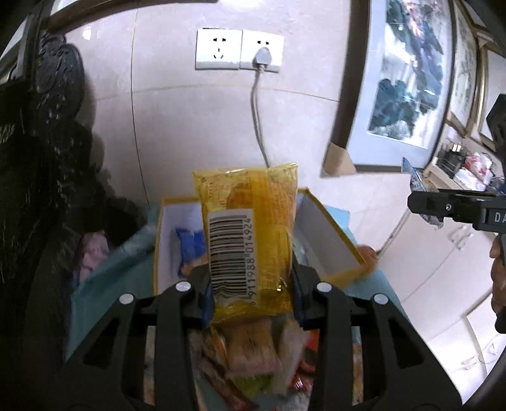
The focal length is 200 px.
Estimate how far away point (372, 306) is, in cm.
6.1
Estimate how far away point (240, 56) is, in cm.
29.6
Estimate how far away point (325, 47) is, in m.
0.315
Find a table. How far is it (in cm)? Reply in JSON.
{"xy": [104, 285], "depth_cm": 28.4}
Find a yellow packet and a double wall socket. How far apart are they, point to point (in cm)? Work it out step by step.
Yellow packet: pixel (250, 234), depth ~ 9.6 cm
Double wall socket: pixel (239, 49), depth ~ 28.6 cm
Difference in the image plane ~ 30.6 cm
Depth difference = 28.6 - 9.6 = 19.0 cm
Straight-line distance = sqrt(difference in the image plane**2 + depth difference**2) = sqrt(30.6**2 + 19.0**2) = 36.0 cm
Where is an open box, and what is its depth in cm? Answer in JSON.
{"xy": [329, 240], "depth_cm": 36.7}
